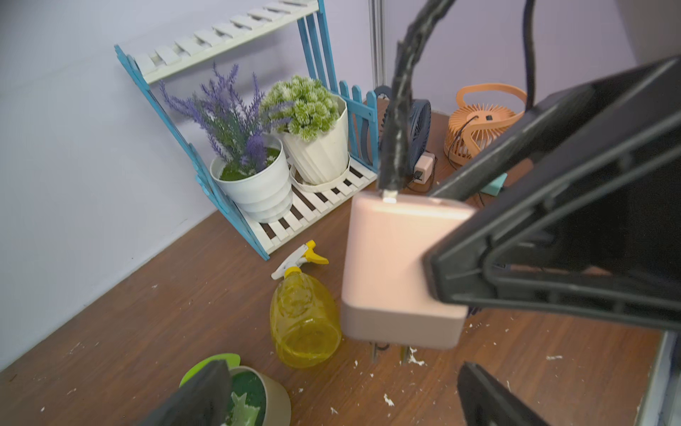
The distance from the fingertips to the yellow spray bottle located at (303, 312) is 21 centimeters.
